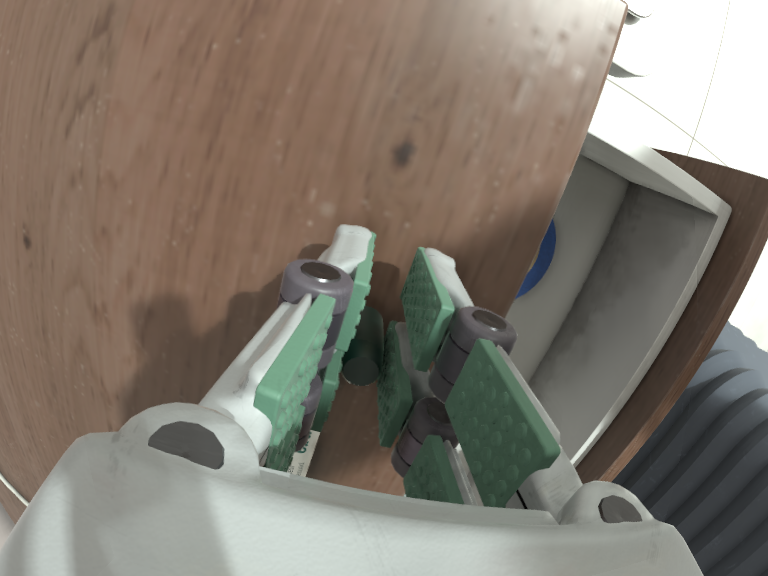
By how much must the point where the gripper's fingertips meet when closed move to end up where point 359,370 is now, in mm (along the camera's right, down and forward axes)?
(-5, 15, 2)

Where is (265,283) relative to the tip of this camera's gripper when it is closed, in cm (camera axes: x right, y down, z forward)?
(-4.9, -1.4, 4.0)

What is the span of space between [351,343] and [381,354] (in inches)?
0.44

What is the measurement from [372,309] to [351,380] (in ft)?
0.114

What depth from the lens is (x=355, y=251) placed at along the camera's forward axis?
0.107m

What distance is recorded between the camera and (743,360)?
0.352 metres

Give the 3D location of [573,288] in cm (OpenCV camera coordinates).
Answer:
(19.0, 0.1, 37.0)

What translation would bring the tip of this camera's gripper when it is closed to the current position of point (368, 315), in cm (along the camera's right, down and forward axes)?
(-0.3, -0.2, 2.3)

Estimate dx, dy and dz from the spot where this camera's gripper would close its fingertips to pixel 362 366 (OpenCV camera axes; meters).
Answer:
(-0.004, 0.014, 0.001)

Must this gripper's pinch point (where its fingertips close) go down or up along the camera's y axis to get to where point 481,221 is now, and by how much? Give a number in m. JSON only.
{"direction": "up", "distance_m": 0.039}

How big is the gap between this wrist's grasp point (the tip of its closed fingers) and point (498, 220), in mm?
70

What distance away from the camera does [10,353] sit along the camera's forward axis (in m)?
0.190

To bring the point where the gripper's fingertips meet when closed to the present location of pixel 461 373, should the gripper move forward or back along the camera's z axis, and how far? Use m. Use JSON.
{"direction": "back", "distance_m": 0.041}

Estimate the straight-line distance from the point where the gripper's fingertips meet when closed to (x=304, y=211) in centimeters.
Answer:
5.9

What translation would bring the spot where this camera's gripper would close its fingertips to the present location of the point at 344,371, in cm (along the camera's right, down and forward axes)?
(-1.0, 1.6, 0.2)

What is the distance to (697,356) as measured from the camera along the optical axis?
222 millimetres

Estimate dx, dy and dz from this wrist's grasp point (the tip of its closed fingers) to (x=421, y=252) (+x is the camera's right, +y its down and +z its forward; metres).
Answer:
(0.015, -0.024, 0.002)

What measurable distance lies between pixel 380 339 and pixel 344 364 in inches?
0.74

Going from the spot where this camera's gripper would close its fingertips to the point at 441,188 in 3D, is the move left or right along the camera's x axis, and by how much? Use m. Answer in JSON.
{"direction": "right", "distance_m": 0.025}

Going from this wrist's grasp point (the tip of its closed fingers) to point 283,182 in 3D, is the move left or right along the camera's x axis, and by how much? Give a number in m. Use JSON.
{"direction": "left", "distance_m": 0.037}
